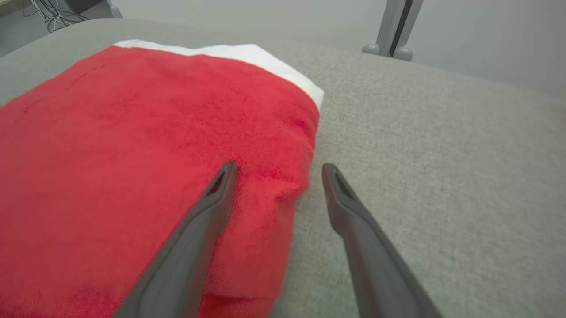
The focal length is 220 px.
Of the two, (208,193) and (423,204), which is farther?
(423,204)

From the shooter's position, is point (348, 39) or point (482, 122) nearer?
point (482, 122)

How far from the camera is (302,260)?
4.22 inches

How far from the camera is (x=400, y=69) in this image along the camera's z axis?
0.736 feet

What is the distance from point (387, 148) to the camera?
15.0cm

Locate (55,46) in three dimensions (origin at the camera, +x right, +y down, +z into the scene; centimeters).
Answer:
(-32.7, -15.9, 29.5)

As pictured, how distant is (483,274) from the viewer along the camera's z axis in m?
0.100

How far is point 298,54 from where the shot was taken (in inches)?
9.58

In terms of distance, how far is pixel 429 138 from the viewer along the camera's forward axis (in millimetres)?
155

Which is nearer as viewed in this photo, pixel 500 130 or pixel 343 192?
pixel 343 192

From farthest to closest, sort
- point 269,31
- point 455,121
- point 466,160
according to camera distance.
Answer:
point 269,31, point 455,121, point 466,160

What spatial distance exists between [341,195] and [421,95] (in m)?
0.164

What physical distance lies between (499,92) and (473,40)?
0.313m

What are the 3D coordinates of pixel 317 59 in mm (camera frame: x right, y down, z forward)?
(40, -105, 234)

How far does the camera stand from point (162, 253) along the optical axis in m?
0.061

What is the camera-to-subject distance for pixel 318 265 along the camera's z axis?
4.16 inches

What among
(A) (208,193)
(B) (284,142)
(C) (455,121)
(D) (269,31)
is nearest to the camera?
(A) (208,193)

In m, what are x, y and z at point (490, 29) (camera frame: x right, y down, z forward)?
(0.391, -0.236, 0.379)

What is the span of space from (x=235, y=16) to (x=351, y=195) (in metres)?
0.658

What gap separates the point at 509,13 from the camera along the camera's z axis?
1.150ft

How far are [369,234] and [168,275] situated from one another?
0.060 meters

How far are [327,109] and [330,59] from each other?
90 millimetres

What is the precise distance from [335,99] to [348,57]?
0.286ft
